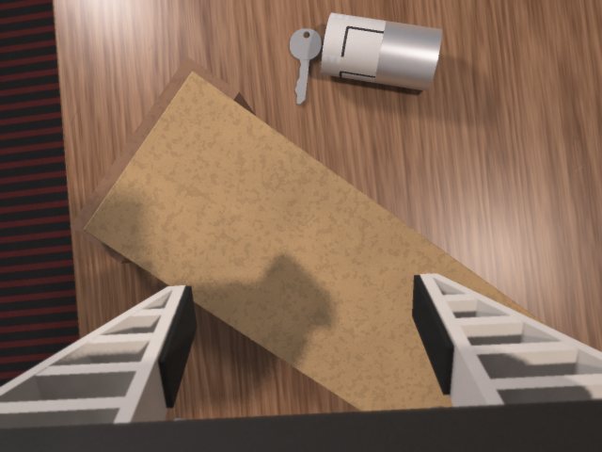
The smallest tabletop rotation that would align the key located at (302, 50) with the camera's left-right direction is 88°.
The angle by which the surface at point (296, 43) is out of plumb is 90°.
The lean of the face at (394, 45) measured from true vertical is 84°.
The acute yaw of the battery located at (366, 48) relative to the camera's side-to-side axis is 11°.
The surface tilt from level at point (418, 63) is 30°.
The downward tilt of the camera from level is 84°.
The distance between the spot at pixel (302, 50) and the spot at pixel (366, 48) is 5 cm.
